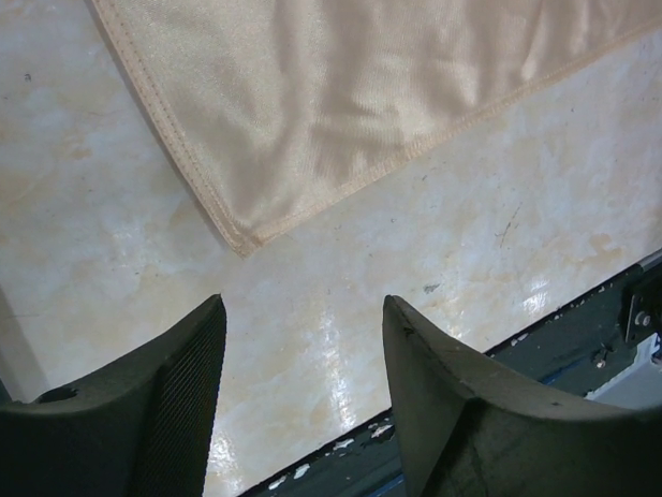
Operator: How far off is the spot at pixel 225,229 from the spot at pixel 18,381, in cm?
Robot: 10.8 cm.
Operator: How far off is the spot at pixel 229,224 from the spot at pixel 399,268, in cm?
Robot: 10.9 cm.
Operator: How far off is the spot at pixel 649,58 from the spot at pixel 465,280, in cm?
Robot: 19.3 cm.
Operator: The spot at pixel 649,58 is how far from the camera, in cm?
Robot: 31.7 cm.
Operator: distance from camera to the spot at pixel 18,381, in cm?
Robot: 18.5 cm.
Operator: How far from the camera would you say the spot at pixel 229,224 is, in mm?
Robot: 208 mm.
